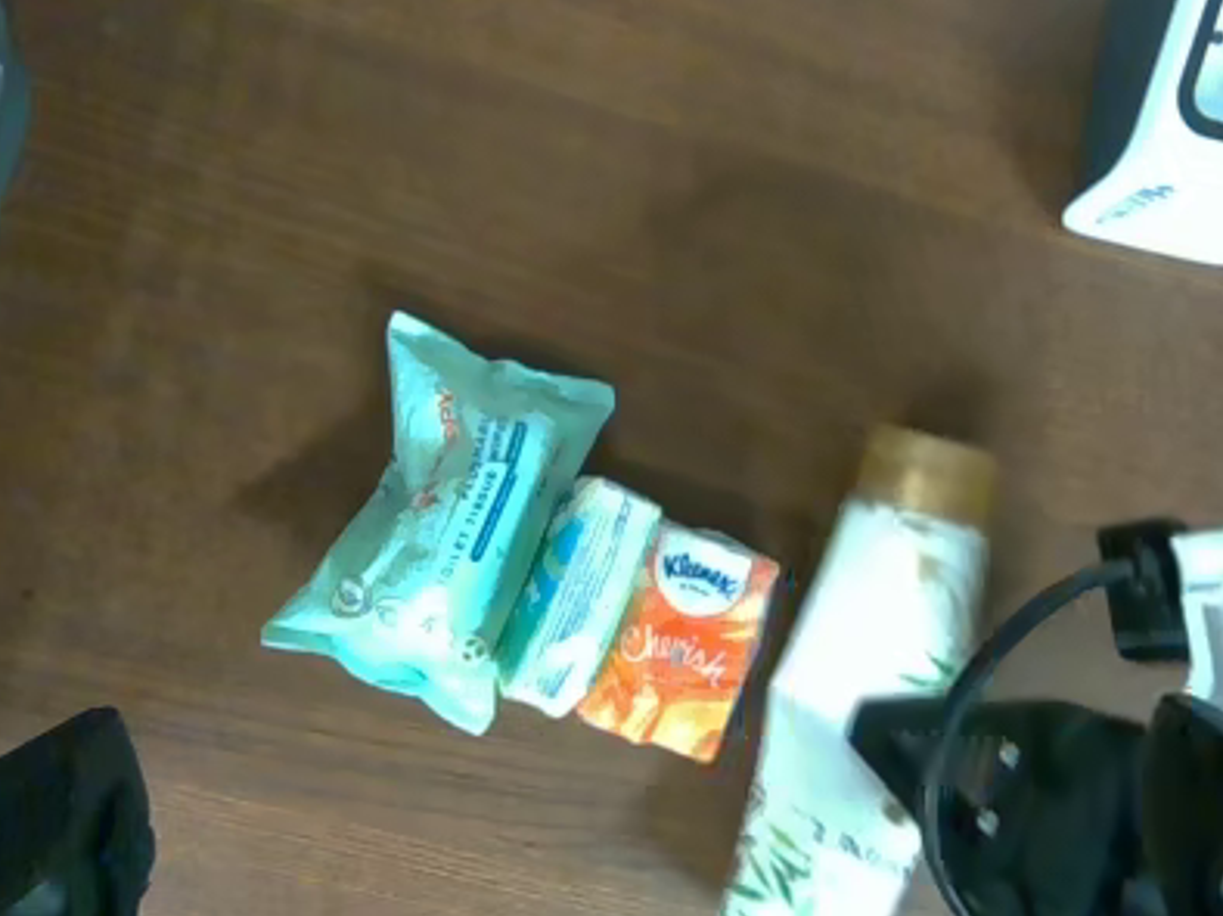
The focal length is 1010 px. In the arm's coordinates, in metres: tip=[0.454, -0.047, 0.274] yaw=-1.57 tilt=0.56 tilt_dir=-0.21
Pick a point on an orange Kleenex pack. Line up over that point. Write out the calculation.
Orange Kleenex pack: at (662, 697)
Going straight down, the gripper lands at: (550, 572)
Error right in the image ≈ 0.039 m
Error up in the image ≈ -0.043 m
Image right, in the arm's axes = (cos(yaw), sin(yaw)) = (cos(-1.57), sin(-1.57)) = (0.001, -1.000)
Image up, in the arm's axes = (-sin(yaw), cos(yaw)) = (1.000, 0.001)
Move = error right · image right + error up · image up = 0.039 · (0.001, -1.000) + (-0.043) · (1.000, 0.001) = (-0.043, -0.039) m
Target = tip + move = (0.454, -0.047) + (-0.043, -0.039) = (0.411, -0.086) m
Length of the move = √((-0.043)² + (-0.039)²) = 0.058 m
Lined up to begin with (within 0.02 m)? 0.058 ≥ 0.02, so no
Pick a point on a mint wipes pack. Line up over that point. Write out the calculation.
Mint wipes pack: at (401, 607)
Going straight down, the gripper lands at: (550, 572)
Error right in the image ≈ -0.047 m
Error up in the image ≈ -0.010 m
Image right, in the arm's axes = (cos(yaw), sin(yaw)) = (cos(-1.57), sin(-1.57)) = (0.001, -1.000)
Image up, in the arm's axes = (-sin(yaw), cos(yaw)) = (1.000, 0.001)
Move = error right · image right + error up · image up = -0.047 · (0.001, -1.000) + (-0.010) · (1.000, 0.001) = (-0.010, 0.047) m
Target = tip + move = (0.454, -0.047) + (-0.010, 0.047) = (0.444, 0.000) m
Length of the move = √((-0.010)² + 0.047²) = 0.048 m
Lined up to begin with (within 0.02 m)? 0.048 ≥ 0.02, so no
